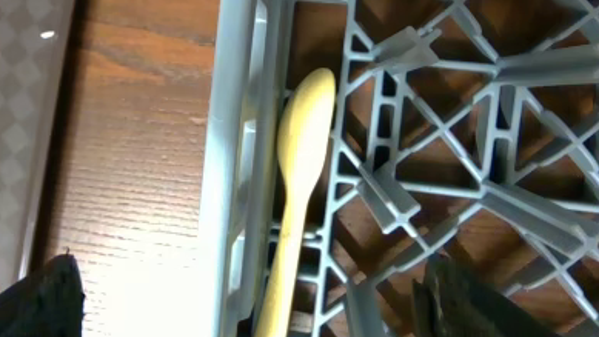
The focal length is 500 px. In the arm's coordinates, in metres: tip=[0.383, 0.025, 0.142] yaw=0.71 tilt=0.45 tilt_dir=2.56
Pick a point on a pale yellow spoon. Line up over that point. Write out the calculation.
Pale yellow spoon: pixel (307, 116)
Going straight down, the gripper lands at: (281, 195)
Error right in the picture: about 0.012 m
Error up in the picture: about 0.035 m
Picture right, in the arm's axes = (cos(yaw), sin(yaw)) = (cos(0.71), sin(0.71)) = (0.758, 0.652)
Picture up, in the arm's axes = (-sin(yaw), cos(yaw)) = (-0.652, 0.758)
Move = error right * picture right + error up * picture up = 0.012 * (0.758, 0.652) + 0.035 * (-0.652, 0.758) = (-0.014, 0.034) m
Target = tip + move = (0.383, 0.025) + (-0.014, 0.034) = (0.369, 0.059) m
Distance to move = sqrt((-0.014)^2 + 0.034^2) = 0.037 m
Lined up to begin with (within 0.02 m)? 0.037 >= 0.02, so no
